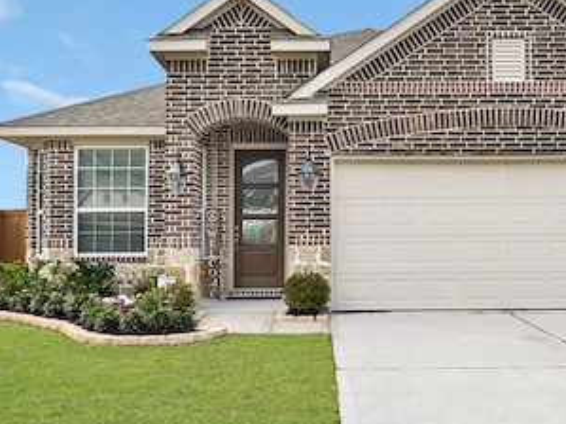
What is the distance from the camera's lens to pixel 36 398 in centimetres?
617

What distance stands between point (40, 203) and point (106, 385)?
7.96 metres

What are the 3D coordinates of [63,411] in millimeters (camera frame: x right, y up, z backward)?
(-1623, -1478, -5740)

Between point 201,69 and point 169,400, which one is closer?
point 169,400

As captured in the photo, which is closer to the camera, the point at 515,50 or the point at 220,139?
the point at 515,50

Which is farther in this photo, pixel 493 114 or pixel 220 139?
pixel 220 139

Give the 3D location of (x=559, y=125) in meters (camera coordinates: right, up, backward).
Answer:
(4.23, 1.32, -11.11)

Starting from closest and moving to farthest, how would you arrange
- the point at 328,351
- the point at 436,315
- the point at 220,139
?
1. the point at 328,351
2. the point at 436,315
3. the point at 220,139

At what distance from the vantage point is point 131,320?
29.5 feet

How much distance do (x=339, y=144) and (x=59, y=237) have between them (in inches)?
211

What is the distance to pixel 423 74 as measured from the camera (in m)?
11.2

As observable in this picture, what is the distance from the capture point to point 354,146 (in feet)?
36.9

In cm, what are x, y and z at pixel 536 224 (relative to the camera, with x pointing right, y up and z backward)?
(391, -19, -1128)

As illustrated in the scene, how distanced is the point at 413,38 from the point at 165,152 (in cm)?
449

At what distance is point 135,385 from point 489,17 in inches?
309

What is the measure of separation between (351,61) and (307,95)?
2.76 ft

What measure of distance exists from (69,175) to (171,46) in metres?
3.19

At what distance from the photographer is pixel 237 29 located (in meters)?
11.9

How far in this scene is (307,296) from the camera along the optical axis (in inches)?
413

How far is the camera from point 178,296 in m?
9.66

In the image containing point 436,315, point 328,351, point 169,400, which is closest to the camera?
point 169,400

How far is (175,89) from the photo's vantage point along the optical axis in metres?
12.1

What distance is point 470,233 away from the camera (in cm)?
1134
